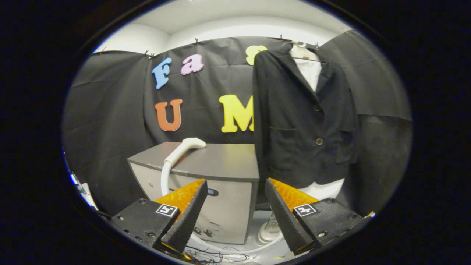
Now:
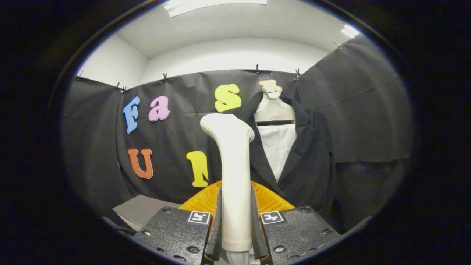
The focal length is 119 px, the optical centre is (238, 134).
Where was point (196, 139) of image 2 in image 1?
[229, 85]
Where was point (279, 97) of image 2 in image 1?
[305, 47]
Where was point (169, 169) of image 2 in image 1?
[199, 116]
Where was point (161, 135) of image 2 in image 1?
[193, 85]
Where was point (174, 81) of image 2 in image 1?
[206, 44]
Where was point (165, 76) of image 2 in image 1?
[196, 41]
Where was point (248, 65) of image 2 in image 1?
[273, 35]
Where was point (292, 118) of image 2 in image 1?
[316, 59]
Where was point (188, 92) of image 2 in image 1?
[220, 51]
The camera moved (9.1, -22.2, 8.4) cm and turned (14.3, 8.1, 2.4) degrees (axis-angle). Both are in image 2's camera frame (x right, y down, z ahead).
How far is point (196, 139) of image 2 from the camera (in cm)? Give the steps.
Same point in image 1: (229, 85)
Lens distortion: too large to triangulate
Depth by eye: about 75.5 cm
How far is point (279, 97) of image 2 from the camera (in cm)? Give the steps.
Same point in image 1: (305, 47)
Lens distortion: too large to triangulate
Depth by eye: about 37.3 cm
